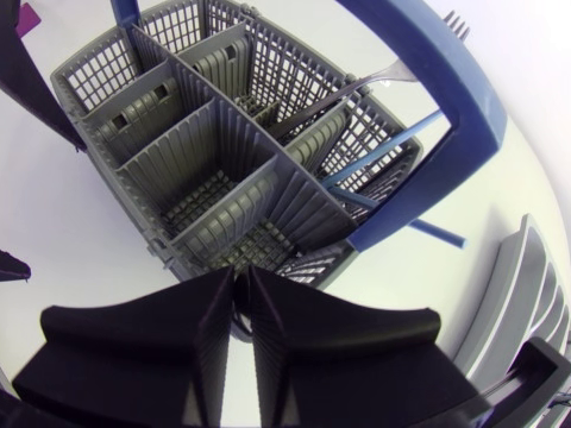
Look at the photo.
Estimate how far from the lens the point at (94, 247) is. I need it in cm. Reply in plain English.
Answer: Around 20.4 cm.
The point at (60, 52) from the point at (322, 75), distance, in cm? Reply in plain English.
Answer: Roughly 40.6 cm in a straight line.
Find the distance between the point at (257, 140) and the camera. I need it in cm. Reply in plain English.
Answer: Maybe 15.0 cm.
